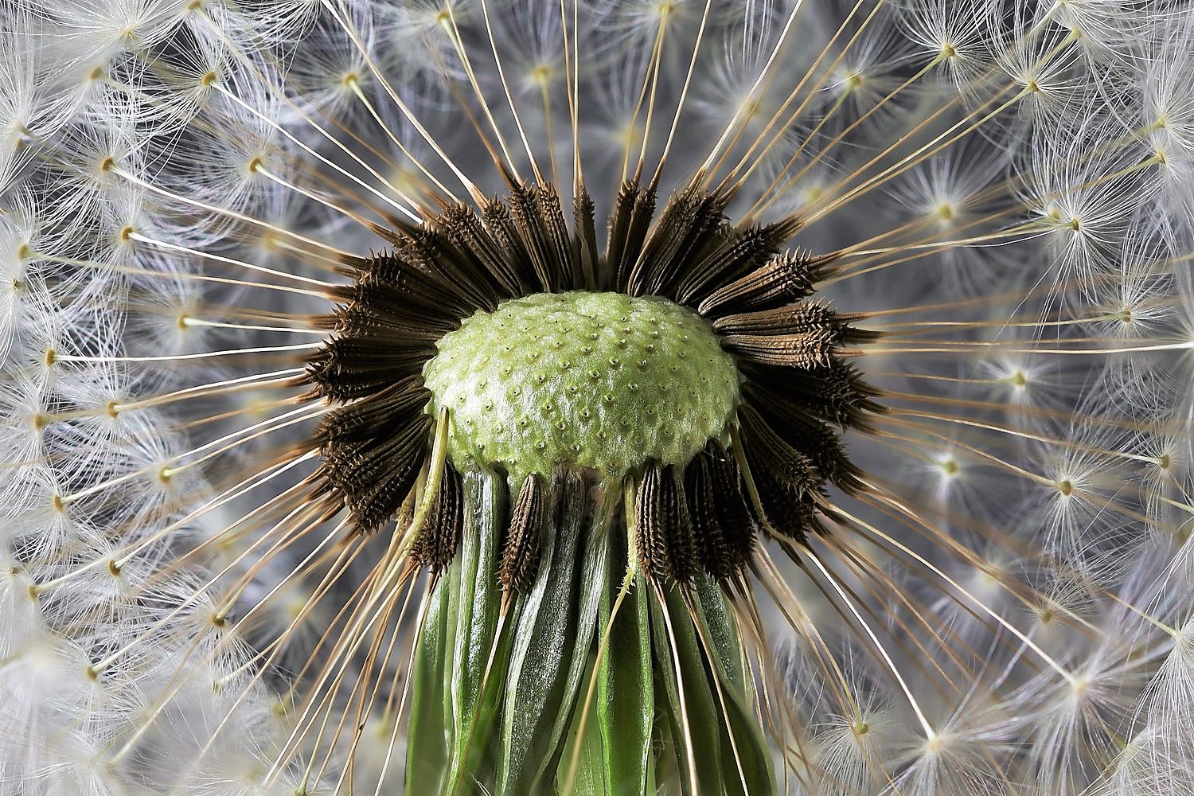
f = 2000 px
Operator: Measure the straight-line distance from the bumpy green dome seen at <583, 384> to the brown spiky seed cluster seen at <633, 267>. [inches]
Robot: approx. 0.2 in
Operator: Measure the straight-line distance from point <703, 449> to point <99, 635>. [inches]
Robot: approx. 0.7 in
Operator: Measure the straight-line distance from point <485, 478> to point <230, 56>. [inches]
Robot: approx. 0.6 in
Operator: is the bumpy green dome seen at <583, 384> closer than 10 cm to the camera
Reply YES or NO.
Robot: YES
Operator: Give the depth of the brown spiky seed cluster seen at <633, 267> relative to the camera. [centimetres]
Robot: approx. 5.4 cm
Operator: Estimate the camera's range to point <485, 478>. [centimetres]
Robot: approx. 5.1 cm
